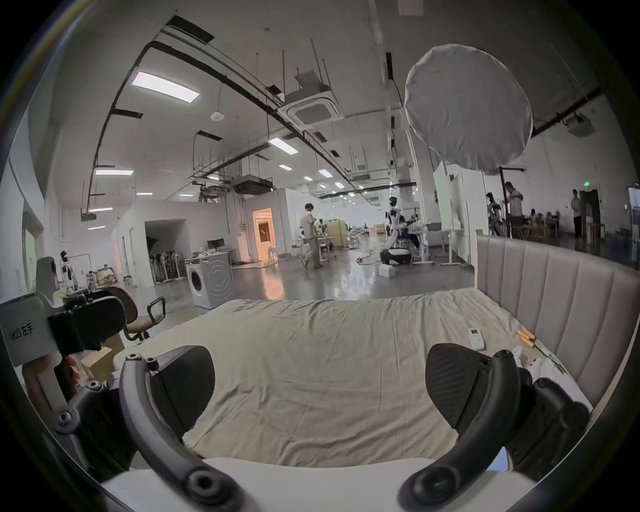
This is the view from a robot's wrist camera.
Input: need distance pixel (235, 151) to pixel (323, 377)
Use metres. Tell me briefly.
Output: The direct distance between pixel (235, 151) and pixel (323, 377) works out to 8.45 m.
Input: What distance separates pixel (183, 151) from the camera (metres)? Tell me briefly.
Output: The depth of pixel (183, 151) is 5.44 m.
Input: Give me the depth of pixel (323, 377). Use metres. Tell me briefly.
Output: Relative to the camera, pixel (323, 377) sits at a depth of 0.55 m.
